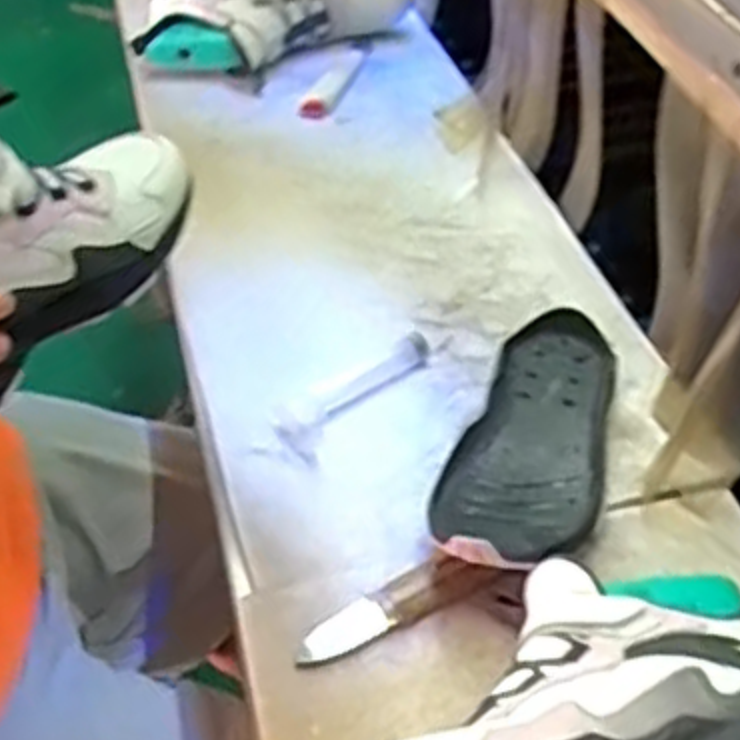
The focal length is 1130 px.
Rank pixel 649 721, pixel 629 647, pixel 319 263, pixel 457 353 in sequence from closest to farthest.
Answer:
pixel 649 721, pixel 629 647, pixel 457 353, pixel 319 263

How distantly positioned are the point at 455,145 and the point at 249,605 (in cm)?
52.3

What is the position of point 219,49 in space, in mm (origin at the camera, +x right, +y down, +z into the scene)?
(-146, -311, 1089)

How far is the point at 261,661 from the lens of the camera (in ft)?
1.977

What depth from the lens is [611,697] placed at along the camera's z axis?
0.485 m

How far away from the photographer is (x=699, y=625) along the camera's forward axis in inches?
20.98

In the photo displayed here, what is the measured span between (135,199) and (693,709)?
1.365 feet

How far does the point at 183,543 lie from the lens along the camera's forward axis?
97.5 cm

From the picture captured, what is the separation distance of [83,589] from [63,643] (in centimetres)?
13.5

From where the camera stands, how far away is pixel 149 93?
3.488 ft

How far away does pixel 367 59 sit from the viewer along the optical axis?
110.6cm

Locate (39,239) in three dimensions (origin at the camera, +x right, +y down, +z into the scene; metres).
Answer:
(-0.177, -0.070, 0.608)

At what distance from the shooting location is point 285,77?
1.081 meters

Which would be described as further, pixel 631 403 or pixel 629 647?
pixel 631 403

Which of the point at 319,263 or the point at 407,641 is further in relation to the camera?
the point at 319,263

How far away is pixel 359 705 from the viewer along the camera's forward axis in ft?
1.892

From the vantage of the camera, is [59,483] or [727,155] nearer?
[727,155]

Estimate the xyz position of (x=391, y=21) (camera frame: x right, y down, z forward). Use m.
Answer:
(0.021, -0.355, 1.142)

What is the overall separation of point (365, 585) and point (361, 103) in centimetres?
56.6

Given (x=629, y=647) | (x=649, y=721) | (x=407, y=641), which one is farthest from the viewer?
(x=407, y=641)

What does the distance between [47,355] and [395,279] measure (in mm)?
821

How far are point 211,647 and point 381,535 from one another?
46.7 cm

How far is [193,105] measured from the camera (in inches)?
41.23
